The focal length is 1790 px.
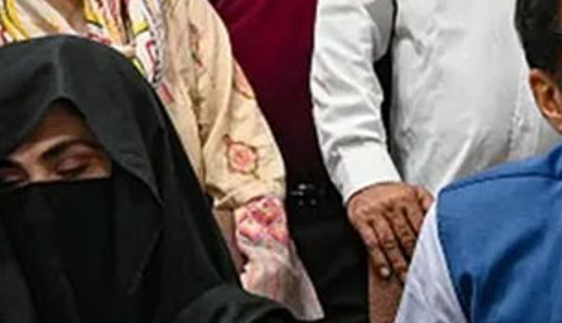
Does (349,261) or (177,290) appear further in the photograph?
(349,261)

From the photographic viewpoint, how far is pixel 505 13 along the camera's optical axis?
110 inches

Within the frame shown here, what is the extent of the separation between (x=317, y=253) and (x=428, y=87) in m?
0.32

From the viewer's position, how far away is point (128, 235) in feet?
7.55

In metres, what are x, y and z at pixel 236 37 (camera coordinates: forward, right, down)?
(3.00, -0.07, -0.21)

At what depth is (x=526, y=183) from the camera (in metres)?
2.09

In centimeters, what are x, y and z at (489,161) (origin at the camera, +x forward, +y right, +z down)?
(279, 32, 0)

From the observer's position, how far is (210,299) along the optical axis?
2319mm

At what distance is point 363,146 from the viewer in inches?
111

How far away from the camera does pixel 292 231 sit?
2.90m

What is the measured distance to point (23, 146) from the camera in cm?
231

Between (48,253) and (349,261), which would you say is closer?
(48,253)

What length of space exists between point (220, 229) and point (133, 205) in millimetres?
236

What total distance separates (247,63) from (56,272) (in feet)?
2.62

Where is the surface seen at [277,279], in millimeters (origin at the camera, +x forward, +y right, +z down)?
(2666, -6, 176)

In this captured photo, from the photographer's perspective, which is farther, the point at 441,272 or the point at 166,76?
the point at 166,76

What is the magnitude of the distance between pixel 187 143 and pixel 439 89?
0.41 metres

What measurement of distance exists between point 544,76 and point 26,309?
0.72m

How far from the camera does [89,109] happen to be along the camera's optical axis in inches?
90.6

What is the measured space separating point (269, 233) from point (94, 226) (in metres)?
0.47

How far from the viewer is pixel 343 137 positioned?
283cm
